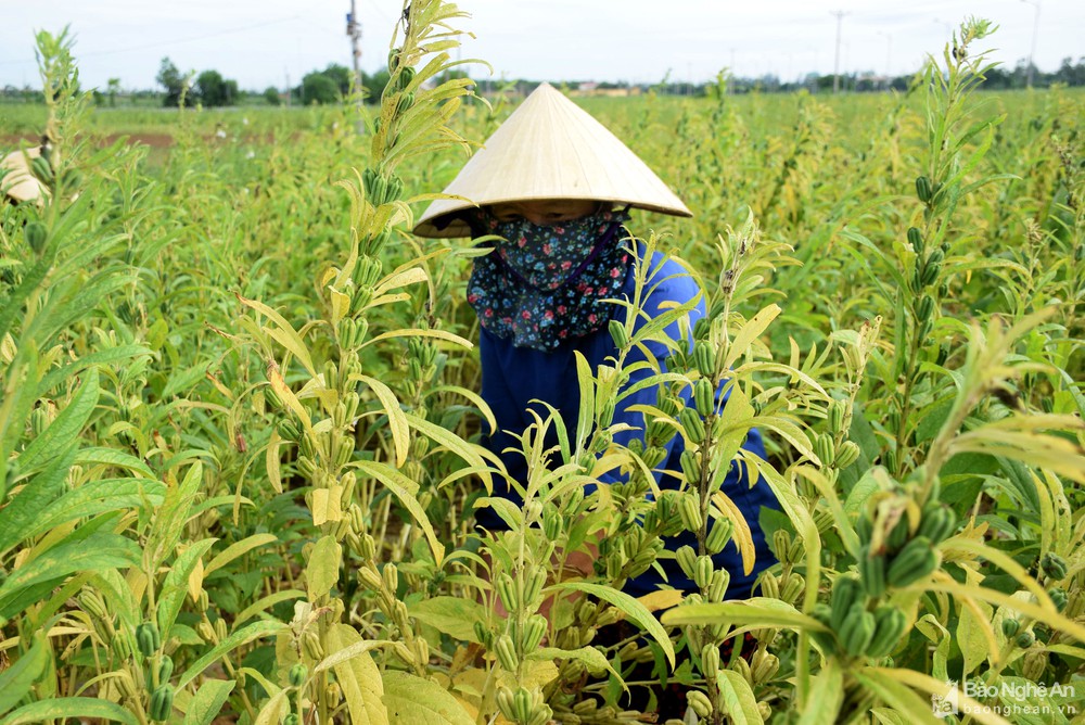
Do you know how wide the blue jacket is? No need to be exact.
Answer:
About 0.5 metres across.
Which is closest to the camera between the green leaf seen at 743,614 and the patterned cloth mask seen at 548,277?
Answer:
I'd say the green leaf.
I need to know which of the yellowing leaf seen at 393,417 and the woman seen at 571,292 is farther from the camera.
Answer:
The woman is the more distant one.
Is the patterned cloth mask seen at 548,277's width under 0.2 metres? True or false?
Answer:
false
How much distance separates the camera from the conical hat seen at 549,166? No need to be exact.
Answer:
1.5 metres or so.
